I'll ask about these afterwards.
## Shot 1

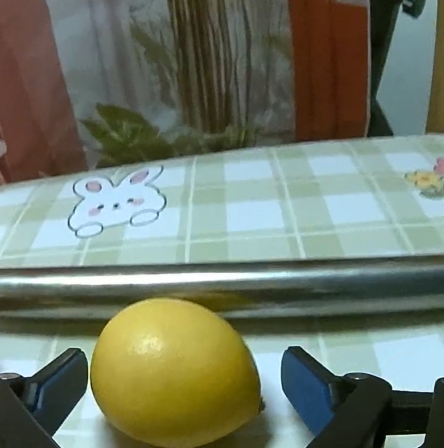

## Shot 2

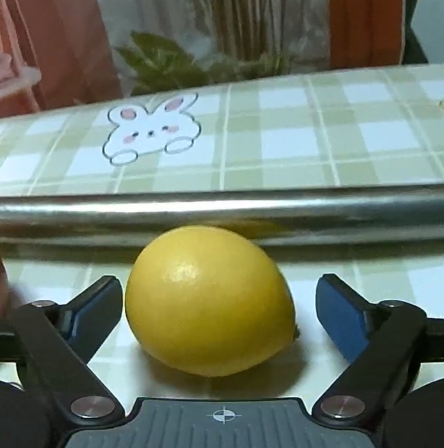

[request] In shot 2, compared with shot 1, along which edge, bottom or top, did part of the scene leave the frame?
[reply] Top.
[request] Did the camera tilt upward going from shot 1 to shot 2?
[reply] No.
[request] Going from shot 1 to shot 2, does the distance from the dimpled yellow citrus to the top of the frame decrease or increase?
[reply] Decrease.
